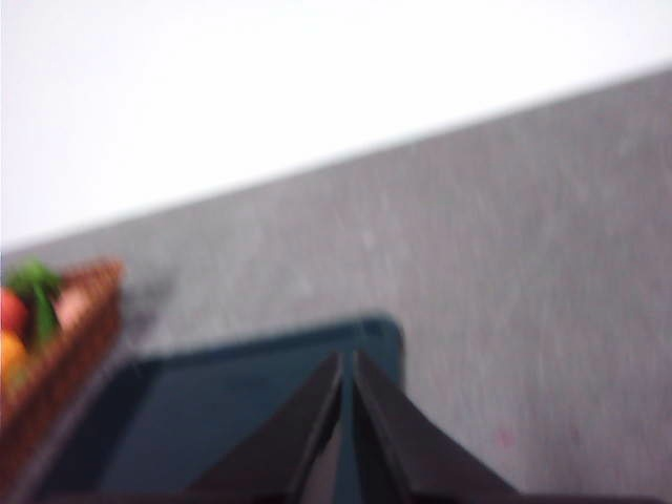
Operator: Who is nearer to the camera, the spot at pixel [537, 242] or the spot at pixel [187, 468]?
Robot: The closer one is the spot at pixel [187, 468].
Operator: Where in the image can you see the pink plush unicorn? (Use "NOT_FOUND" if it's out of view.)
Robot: NOT_FOUND
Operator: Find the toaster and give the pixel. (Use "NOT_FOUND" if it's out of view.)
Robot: NOT_FOUND
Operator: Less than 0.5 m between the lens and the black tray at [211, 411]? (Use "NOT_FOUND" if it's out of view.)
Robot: yes
